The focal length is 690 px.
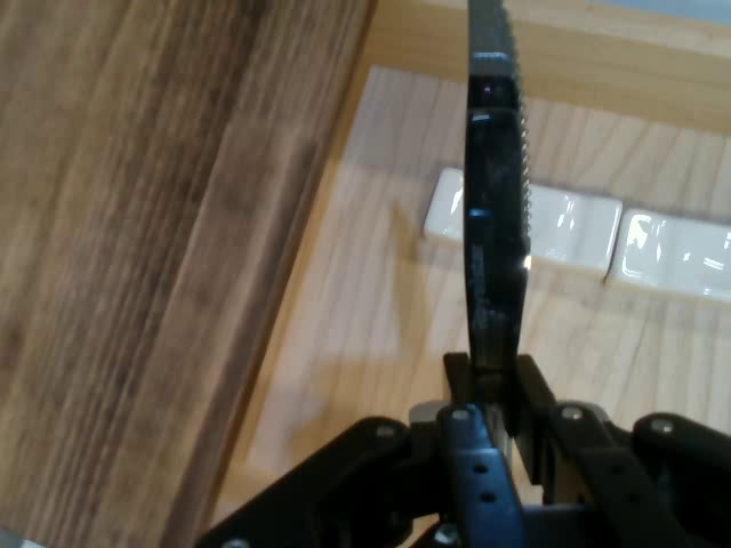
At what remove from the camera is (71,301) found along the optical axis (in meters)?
0.345

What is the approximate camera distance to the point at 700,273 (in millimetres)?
369

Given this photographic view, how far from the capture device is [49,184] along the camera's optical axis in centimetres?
35.8

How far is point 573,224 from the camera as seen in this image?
15.25 inches

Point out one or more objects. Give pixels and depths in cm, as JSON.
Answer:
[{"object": "knife", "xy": [497, 206], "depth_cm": 16.1}]

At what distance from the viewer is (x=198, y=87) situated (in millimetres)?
347

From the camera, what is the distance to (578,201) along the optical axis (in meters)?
0.390

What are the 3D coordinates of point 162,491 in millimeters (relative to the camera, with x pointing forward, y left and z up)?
(318, 93, -100)

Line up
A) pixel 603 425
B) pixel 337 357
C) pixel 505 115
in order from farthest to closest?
pixel 337 357 > pixel 505 115 > pixel 603 425

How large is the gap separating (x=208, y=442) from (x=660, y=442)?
9.10 inches

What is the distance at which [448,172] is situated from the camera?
409 millimetres

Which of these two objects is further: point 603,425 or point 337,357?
point 337,357

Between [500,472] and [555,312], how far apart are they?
30.1cm

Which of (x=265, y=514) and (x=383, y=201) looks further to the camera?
(x=383, y=201)

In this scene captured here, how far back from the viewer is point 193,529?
313mm

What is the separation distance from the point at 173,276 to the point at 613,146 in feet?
0.855

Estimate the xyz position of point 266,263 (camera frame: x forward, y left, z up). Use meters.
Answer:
(0.325, 0.047, 0.005)

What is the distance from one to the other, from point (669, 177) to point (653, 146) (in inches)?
0.80
